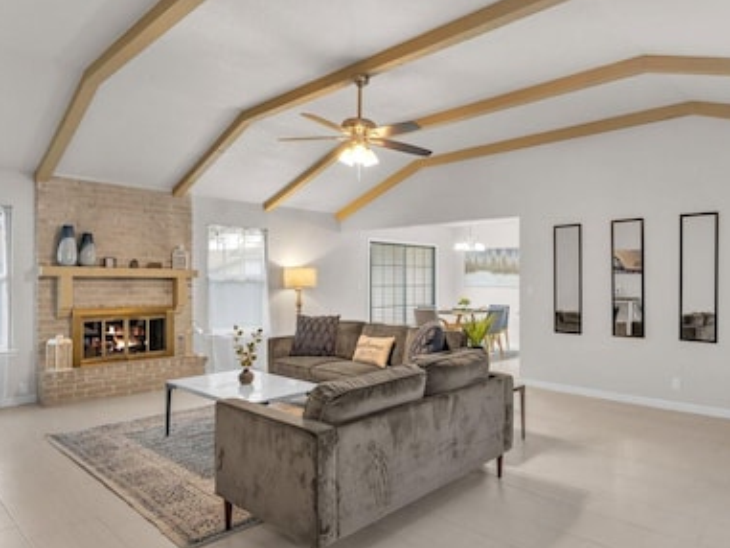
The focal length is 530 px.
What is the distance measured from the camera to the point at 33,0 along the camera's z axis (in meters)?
3.75

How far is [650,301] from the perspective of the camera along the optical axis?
5.15 m

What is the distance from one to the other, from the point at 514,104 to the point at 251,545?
420 cm

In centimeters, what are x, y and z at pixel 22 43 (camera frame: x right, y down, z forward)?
(-246, -170, 438)

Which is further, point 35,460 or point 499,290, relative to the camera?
point 499,290

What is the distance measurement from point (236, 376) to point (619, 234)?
4195 millimetres

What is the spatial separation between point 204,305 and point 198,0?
4864 mm

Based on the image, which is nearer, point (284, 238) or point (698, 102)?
point (698, 102)

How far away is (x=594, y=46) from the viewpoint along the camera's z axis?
3.73m

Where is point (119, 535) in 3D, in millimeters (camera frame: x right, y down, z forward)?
(-1269, 1400, 3034)

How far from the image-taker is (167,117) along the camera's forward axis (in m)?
5.84

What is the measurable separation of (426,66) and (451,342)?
2.65m

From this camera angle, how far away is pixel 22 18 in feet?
13.1

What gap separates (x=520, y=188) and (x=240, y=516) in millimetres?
4886

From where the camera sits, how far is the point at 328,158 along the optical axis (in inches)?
284

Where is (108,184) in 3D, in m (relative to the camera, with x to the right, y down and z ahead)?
(-2.97, -1.06, 6.89)

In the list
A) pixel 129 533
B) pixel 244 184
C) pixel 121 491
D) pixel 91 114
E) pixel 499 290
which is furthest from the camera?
pixel 499 290

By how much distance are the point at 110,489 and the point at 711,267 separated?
5331 mm

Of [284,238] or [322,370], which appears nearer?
[322,370]

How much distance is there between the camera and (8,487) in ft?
12.6

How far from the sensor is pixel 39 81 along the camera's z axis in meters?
4.99

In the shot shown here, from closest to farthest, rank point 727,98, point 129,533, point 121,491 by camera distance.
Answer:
point 129,533 → point 121,491 → point 727,98

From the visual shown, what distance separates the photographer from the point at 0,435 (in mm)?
5063
